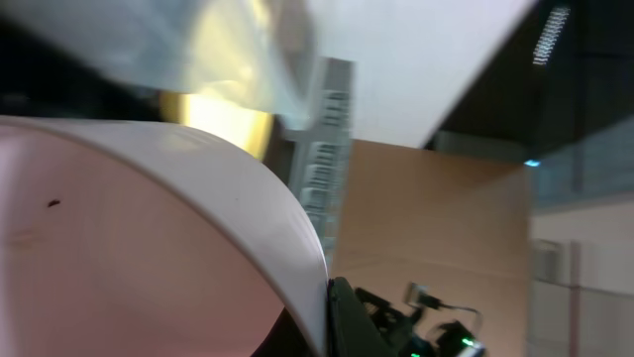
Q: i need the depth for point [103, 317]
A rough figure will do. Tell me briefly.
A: Point [103, 317] sits 13 cm from the camera.
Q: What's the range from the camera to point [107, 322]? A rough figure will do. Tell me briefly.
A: The camera sees point [107, 322] at a depth of 13 cm.
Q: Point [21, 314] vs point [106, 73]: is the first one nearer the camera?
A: Yes
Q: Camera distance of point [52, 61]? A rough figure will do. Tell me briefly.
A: Point [52, 61] has a depth from the camera of 13 cm.
